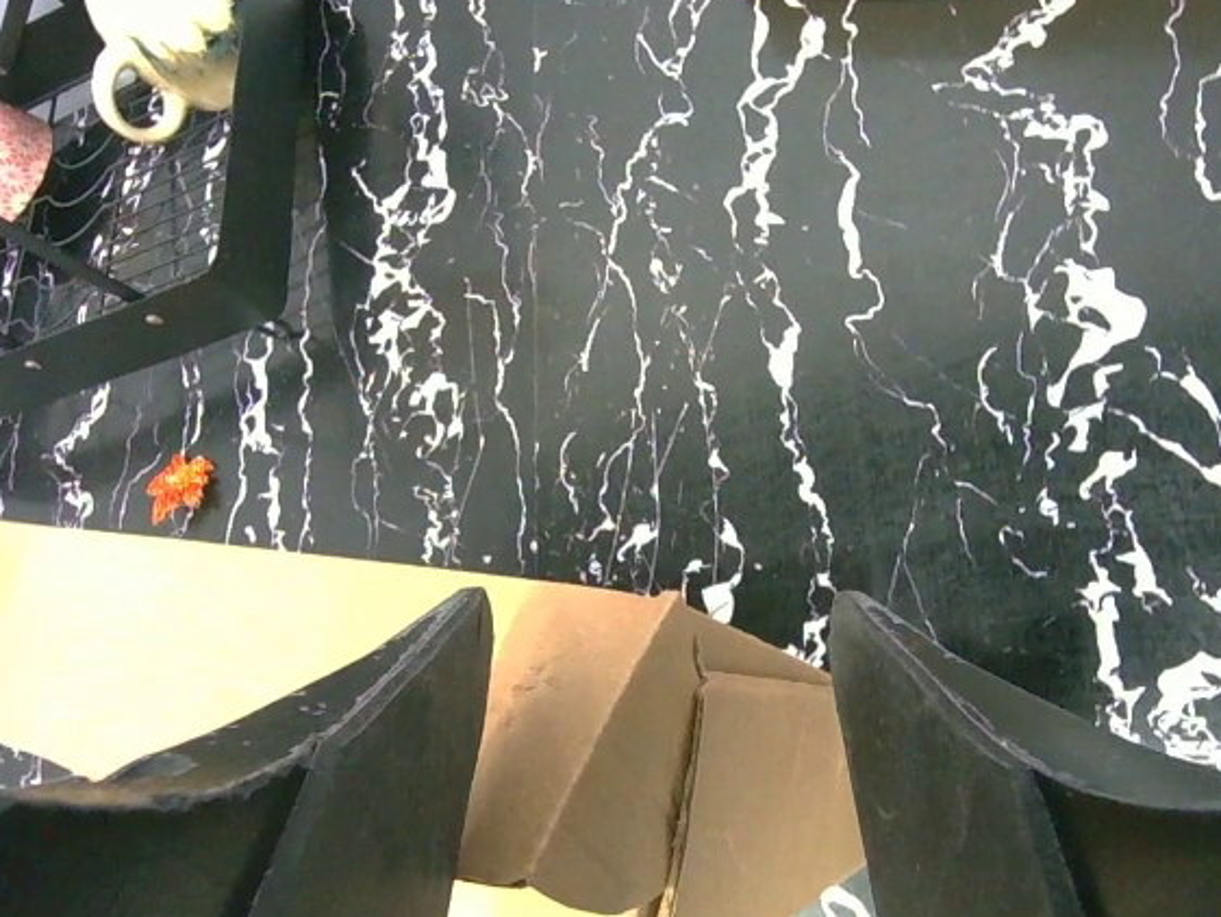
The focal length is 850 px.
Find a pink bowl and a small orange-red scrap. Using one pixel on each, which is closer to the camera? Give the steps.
Pink bowl: at (5, 140), depth ≈ 59.6 cm
Small orange-red scrap: at (179, 487), depth ≈ 50.3 cm
Compare the depths: 50.3 < 59.6
Answer: small orange-red scrap
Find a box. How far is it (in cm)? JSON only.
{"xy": [663, 802], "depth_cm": 16.1}
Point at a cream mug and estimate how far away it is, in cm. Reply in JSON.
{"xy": [166, 24], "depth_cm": 49.4}
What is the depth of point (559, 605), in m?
0.17
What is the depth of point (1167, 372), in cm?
30.7
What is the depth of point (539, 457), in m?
0.41
